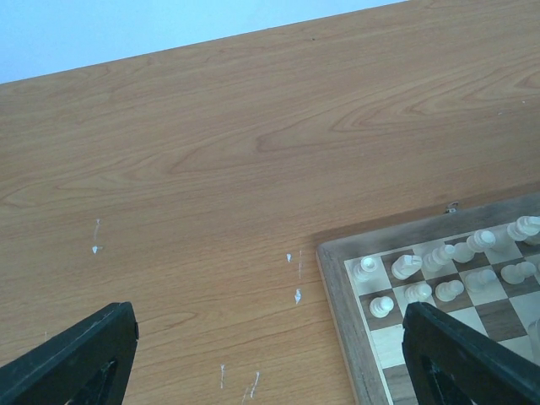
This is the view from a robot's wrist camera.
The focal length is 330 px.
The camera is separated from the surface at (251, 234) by 34.5 centimeters.
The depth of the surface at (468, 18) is 45.7 centimeters.
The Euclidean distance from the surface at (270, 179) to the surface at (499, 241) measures 22.7 centimeters.
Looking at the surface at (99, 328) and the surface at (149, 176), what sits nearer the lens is the surface at (99, 328).
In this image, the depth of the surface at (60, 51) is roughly 44.5 centimeters.
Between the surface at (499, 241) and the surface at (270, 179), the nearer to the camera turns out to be the surface at (499, 241).
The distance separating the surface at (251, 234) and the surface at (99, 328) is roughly 26.9 centimeters.
